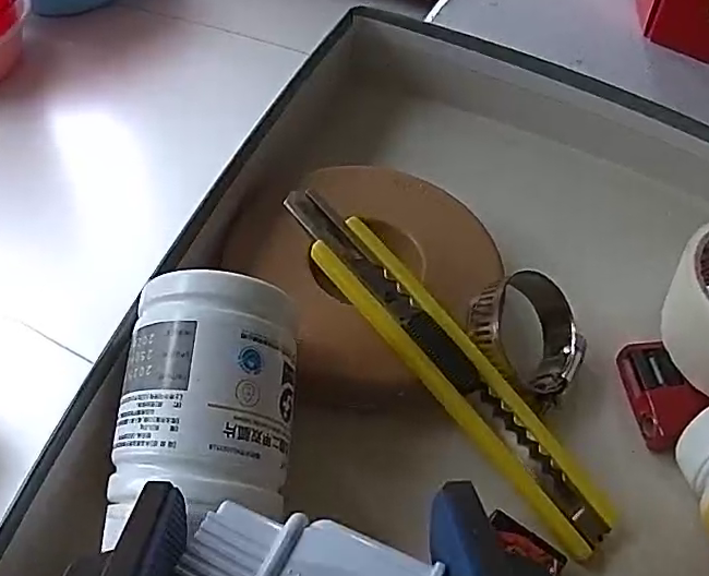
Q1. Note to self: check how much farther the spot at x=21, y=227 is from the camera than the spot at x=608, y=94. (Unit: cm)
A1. 66.7 cm

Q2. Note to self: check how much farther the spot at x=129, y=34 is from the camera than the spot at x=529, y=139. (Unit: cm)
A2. 96.7 cm

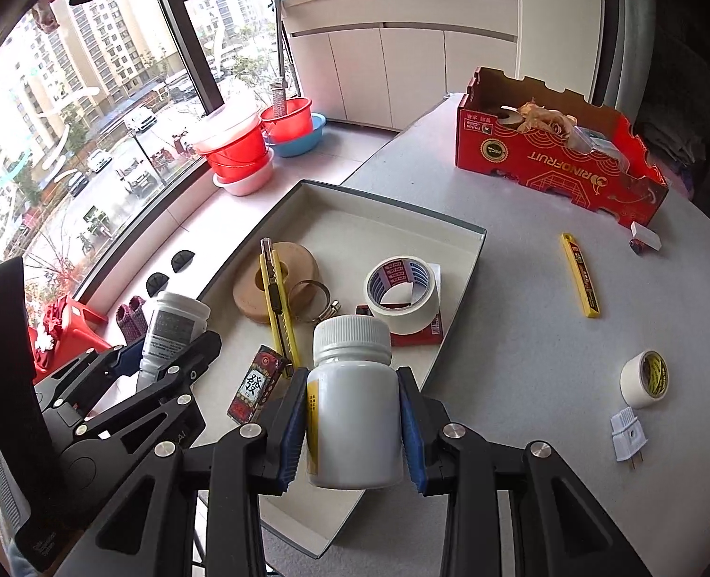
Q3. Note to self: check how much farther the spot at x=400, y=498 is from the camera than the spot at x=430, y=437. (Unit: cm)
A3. 9.3 cm

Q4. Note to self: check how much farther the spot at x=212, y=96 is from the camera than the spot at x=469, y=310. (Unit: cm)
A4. 86.2 cm

